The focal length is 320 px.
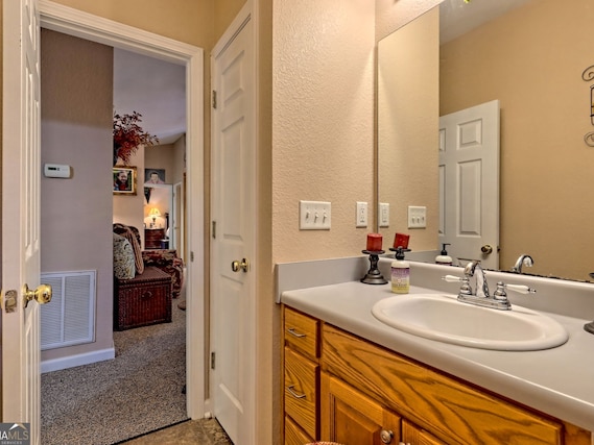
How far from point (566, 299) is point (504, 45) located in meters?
0.91

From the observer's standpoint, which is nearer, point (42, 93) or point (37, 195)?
point (37, 195)

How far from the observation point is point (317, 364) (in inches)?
42.1

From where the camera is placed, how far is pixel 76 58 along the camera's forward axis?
2.38 metres

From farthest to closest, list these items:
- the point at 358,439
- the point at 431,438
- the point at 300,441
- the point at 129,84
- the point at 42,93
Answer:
the point at 129,84 > the point at 42,93 > the point at 300,441 > the point at 358,439 > the point at 431,438

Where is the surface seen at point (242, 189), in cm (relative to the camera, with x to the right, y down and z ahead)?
(-26, -16, 153)

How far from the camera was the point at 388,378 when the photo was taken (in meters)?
0.80

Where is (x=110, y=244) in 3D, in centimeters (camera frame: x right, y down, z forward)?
(-151, 18, 256)

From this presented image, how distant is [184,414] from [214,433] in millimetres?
261

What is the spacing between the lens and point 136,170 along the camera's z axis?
244 inches

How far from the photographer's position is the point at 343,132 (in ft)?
4.93

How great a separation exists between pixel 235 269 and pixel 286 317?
37 centimetres

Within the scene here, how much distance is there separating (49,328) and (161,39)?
7.17 feet

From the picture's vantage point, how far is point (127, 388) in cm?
213

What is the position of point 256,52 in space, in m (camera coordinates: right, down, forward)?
(-0.18, -0.74, 1.38)

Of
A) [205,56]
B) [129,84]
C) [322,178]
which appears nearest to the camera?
[322,178]

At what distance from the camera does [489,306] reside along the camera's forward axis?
3.28ft

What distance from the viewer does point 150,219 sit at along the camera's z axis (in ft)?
28.4

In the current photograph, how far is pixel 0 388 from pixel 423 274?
183cm

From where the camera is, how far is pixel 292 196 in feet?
4.37

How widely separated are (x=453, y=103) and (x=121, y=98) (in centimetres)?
450

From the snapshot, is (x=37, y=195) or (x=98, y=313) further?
(x=98, y=313)

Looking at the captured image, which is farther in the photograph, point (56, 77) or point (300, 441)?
point (56, 77)
